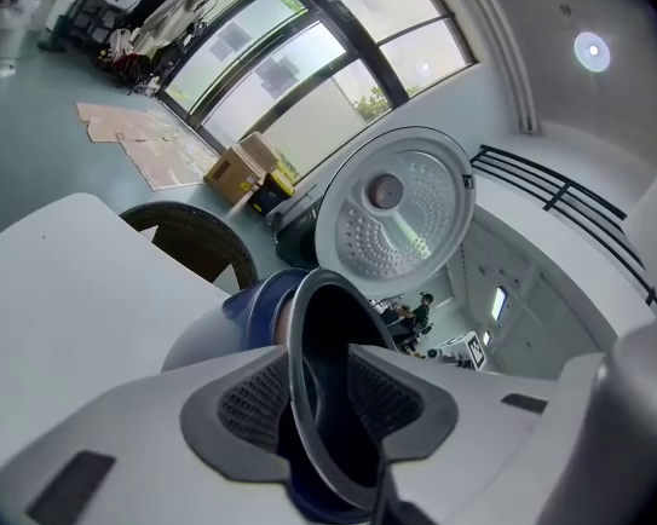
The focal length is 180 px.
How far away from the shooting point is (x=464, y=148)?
110.05 inches

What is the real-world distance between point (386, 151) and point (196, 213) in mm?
587

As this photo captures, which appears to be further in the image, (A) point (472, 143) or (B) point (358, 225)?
(A) point (472, 143)

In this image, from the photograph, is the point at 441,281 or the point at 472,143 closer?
the point at 472,143

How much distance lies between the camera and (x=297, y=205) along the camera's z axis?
272.7 centimetres

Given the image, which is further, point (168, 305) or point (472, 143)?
point (472, 143)

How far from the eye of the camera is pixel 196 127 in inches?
85.01

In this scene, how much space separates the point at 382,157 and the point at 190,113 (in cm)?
370.2

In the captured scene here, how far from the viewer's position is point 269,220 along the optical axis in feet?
8.939

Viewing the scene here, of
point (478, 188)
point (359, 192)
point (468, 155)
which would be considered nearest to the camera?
point (359, 192)

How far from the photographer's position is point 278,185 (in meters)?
2.412

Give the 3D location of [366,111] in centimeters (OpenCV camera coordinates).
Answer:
(65.5, -251.7, 252.8)

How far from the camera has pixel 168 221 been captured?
44.9 cm

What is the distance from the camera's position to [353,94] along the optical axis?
7.673 feet

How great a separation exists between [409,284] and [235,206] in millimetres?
2388

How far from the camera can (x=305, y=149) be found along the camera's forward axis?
2.769 metres

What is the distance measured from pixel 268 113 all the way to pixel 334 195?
3238 millimetres

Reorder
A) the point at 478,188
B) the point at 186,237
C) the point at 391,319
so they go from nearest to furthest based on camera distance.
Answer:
the point at 186,237, the point at 478,188, the point at 391,319

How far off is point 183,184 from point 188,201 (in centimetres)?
26.0

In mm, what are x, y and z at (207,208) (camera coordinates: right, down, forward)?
(-1253, -561, 1641)

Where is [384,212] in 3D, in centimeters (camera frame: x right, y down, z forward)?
(7.6, -6.8, 24.1)

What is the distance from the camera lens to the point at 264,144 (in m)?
2.134

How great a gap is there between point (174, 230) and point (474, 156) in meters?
4.691
